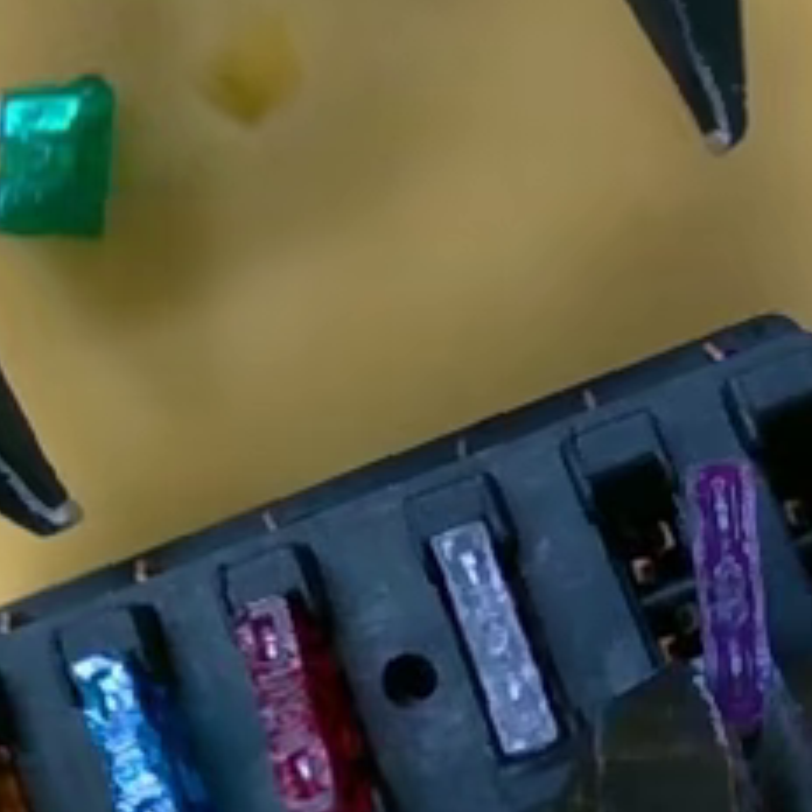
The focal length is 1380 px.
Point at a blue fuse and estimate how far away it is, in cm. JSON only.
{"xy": [152, 785], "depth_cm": 11.2}
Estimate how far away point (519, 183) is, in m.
0.154
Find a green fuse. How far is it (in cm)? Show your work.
Position in the image: (43, 134)
Opposite edges: (30, 234), (36, 90)
Size in pixels = √((36 - 30)² + (234 - 90)²) = 144 px
Real size ≈ 1.7 cm
Distance from the camera = focal length × real size / size in pixels = 1380 × 1.7 / 144 = 16.3 cm
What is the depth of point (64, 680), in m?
0.118
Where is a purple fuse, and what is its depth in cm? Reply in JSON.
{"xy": [729, 547], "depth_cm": 11.0}
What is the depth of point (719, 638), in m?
0.105
